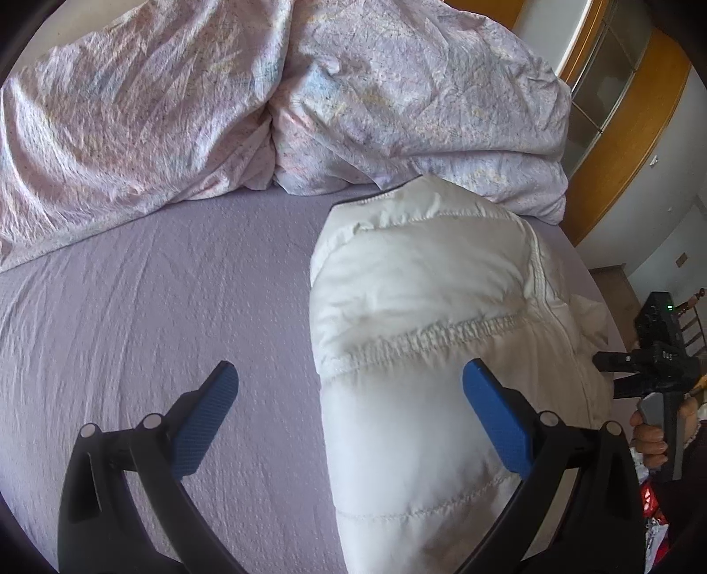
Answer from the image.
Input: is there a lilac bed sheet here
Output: Yes.
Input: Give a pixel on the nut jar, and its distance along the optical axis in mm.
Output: Not in this picture.
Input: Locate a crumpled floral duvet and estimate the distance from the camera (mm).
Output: <221, 96>, 220 mm
